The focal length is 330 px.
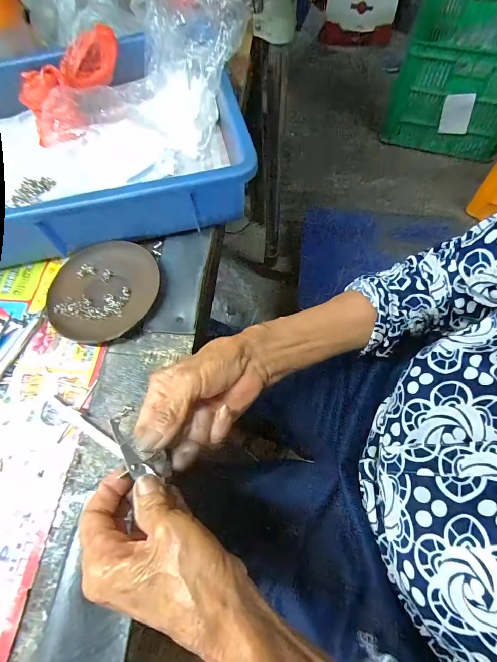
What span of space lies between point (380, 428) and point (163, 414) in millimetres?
214

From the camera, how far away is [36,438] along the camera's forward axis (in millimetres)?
289

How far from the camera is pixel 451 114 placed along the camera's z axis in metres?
1.330

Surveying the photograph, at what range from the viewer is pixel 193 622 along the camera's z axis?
0.502 ft

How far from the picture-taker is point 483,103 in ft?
4.380

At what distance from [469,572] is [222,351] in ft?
0.672

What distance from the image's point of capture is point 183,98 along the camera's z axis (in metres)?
0.460

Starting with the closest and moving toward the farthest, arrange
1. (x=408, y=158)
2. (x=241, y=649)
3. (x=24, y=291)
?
(x=241, y=649) → (x=24, y=291) → (x=408, y=158)

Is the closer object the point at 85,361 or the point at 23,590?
the point at 23,590

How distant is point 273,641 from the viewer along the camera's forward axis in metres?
0.159

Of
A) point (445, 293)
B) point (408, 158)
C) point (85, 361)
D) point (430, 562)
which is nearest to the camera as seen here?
point (430, 562)

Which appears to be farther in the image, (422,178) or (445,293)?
(422,178)

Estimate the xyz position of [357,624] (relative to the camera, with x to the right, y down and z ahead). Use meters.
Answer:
(0.090, 0.244, 0.273)

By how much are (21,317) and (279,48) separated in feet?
2.058

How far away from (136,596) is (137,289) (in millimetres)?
258

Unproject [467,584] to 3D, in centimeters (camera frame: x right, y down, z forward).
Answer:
(13.2, 15.3, 19.7)

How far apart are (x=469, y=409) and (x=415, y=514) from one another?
8.7 centimetres

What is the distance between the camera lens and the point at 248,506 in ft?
1.109

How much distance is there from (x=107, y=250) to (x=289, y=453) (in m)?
0.296

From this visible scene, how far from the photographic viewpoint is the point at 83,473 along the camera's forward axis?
27.5 centimetres

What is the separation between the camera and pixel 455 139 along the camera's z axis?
4.784 feet

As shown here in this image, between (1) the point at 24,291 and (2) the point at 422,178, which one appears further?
(2) the point at 422,178

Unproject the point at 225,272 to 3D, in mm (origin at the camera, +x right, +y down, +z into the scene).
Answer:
(-79, -206, 1178)
